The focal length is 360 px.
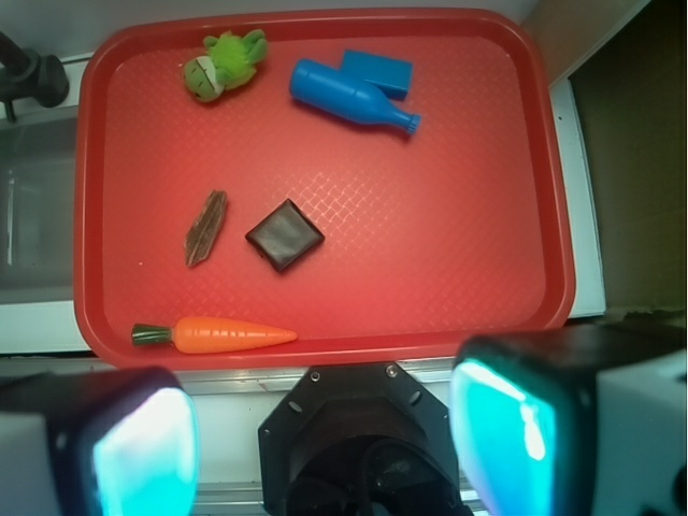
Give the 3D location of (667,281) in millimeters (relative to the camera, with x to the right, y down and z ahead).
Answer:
(260, 14, 246)

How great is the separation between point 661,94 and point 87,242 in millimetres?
461

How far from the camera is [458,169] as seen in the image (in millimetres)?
308

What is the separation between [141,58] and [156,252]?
18.3cm

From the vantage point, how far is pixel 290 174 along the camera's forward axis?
30.3 centimetres

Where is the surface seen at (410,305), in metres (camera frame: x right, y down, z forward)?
(0.070, 0.036, 0.295)

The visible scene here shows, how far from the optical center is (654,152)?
0.244 meters

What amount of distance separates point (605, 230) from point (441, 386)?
0.204 metres

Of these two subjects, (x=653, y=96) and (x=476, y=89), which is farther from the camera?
(x=476, y=89)

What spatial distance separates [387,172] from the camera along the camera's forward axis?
0.306 meters

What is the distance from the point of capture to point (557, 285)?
11.51 inches

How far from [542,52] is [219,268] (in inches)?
13.71

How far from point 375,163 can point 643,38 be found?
0.230 metres

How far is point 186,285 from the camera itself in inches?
11.49

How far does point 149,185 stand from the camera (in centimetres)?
29.9

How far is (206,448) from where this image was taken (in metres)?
0.281

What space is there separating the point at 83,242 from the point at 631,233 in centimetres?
45.5

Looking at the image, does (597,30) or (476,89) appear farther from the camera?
(476,89)

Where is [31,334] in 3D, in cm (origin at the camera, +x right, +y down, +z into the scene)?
(-25.7, 6.3, 28.9)

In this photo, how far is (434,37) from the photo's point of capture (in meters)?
0.319
